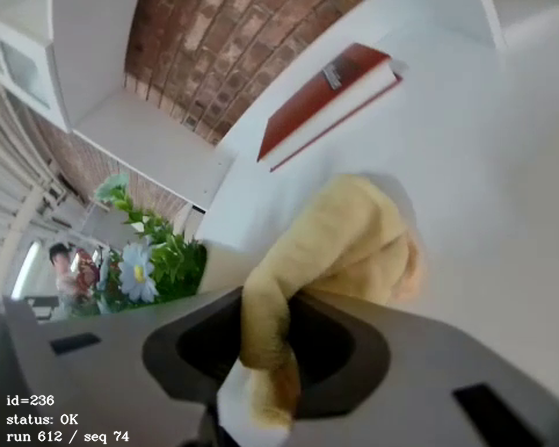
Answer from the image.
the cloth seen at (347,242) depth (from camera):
0.103 meters.
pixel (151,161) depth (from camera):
0.438 meters.
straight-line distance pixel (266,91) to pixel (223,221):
0.355 meters.
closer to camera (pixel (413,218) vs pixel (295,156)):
Pixel (413,218).
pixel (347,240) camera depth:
0.103 meters.
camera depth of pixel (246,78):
0.411 meters.
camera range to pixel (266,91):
0.379 meters.
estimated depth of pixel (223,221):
0.399 meters.
